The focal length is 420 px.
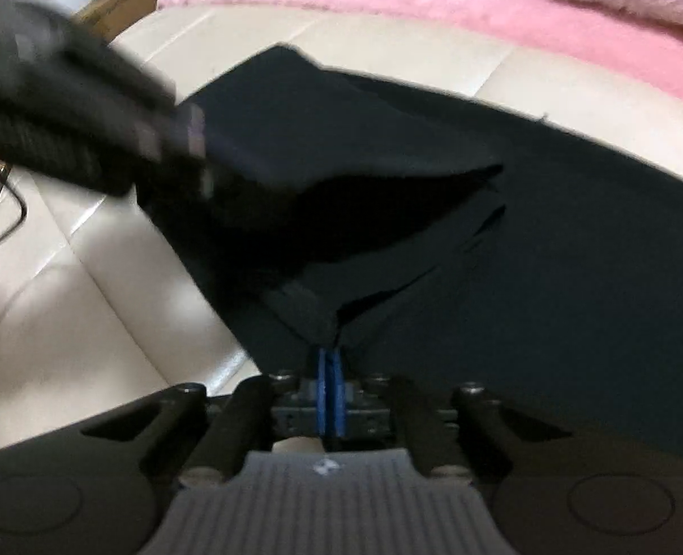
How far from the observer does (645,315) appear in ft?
0.442

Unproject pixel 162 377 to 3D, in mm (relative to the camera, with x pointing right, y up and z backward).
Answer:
(-90, -52, -198)

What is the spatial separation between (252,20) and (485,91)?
301mm

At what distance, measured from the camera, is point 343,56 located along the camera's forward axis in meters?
0.307

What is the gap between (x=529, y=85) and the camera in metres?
0.241

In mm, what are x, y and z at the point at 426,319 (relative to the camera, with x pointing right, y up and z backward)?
(33, -16, -163)

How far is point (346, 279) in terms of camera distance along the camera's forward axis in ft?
0.599

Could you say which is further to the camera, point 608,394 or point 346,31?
point 346,31

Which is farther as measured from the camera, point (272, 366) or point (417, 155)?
point (417, 155)

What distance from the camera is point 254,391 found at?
9.0 centimetres

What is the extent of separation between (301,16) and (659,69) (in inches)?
13.47

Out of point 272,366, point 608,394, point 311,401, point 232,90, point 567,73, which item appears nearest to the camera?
point 311,401

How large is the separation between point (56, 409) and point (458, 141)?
0.906ft

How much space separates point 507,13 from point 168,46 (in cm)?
39.1

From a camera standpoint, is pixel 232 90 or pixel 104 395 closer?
pixel 104 395

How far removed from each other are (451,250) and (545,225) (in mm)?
46

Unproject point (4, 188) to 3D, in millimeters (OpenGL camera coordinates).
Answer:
(-404, 102, -380)

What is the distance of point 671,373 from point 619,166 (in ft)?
0.368

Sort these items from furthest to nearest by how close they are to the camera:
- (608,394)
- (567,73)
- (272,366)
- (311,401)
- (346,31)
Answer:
(346,31), (567,73), (272,366), (608,394), (311,401)

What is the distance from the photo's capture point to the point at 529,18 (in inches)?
10.92

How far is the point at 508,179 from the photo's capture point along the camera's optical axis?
0.190 metres

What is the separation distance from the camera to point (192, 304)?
0.711ft

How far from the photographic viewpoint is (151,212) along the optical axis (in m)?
0.255
